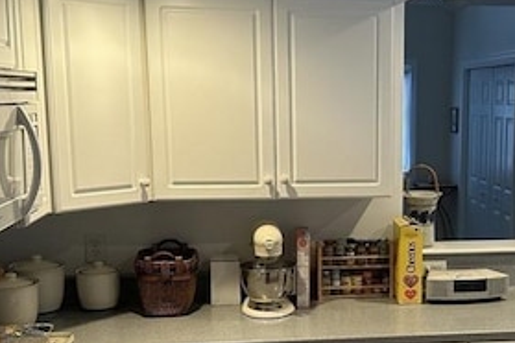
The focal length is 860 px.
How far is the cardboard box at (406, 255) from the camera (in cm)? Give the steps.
Endpoints: (408, 219), (407, 304)
True size ~ 32.3 cm
Size in the image = sqrt((408 - 407)**2 + (304 - 219)**2) = 85 px
Distance = focal length * true size / size in the image = 860 * 32.3 / 85 = 326.8 cm
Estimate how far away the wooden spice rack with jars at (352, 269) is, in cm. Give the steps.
Endpoints: (313, 269), (390, 269)
True size ~ 29.9 cm
Size in the image = 390 - 313 = 77 px
Distance = focal length * true size / size in the image = 860 * 29.9 / 77 = 333.9 cm
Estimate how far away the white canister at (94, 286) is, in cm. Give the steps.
Endpoints: (98, 261), (97, 311)
True size ~ 18.4 cm
Size in the image = sqrt((98 - 97)**2 + (311 - 261)**2) = 50 px
Distance = focal length * true size / size in the image = 860 * 18.4 / 50 = 316.5 cm
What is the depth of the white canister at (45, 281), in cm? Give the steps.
Endpoints: (27, 257), (59, 310)
True size ~ 22.0 cm
Size in the image = sqrt((59 - 27)**2 + (310 - 257)**2) = 62 px
Distance = focal length * true size / size in the image = 860 * 22.0 / 62 = 305.2 cm
